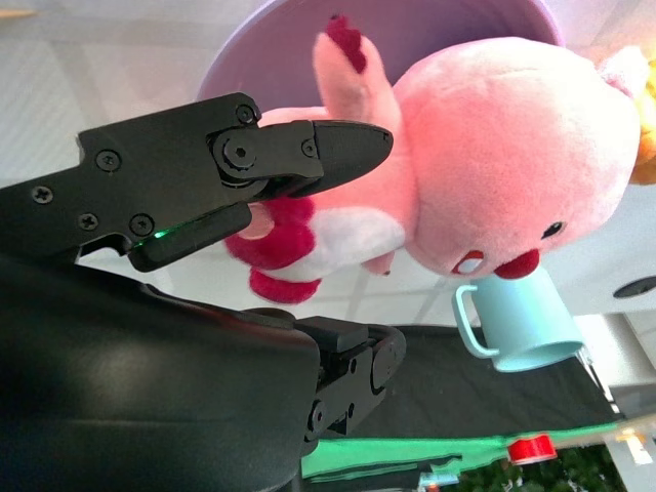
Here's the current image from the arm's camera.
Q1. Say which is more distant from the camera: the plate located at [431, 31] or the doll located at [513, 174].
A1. The plate.

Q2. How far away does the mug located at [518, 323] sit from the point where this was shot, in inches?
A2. Roughly 13.1 in.

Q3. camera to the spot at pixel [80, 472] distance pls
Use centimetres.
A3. Roughly 5.2 cm.

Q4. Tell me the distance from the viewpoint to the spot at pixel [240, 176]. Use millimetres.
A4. Roughly 82 mm.

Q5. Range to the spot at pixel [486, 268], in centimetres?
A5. Roughly 17.0 cm.

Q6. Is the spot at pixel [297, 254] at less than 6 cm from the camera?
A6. No.

